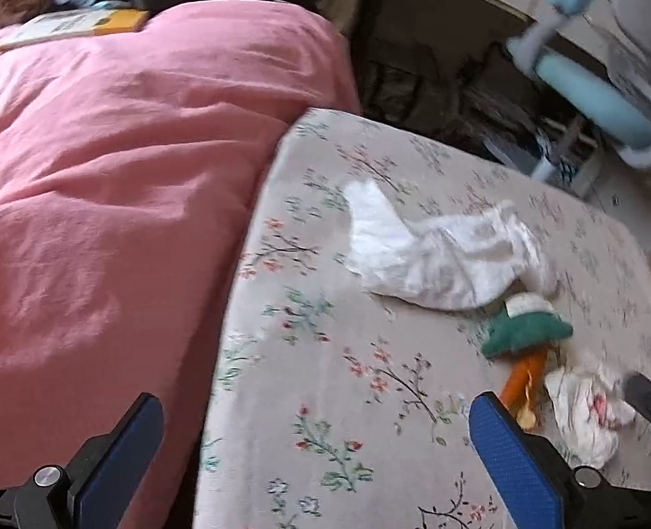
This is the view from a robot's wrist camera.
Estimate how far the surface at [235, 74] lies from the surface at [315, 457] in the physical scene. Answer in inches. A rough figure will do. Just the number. 13
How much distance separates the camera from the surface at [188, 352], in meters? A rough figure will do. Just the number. 0.21
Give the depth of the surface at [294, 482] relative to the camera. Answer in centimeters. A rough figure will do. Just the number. 16
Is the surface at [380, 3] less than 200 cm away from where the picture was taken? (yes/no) yes
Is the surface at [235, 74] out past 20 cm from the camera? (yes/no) yes
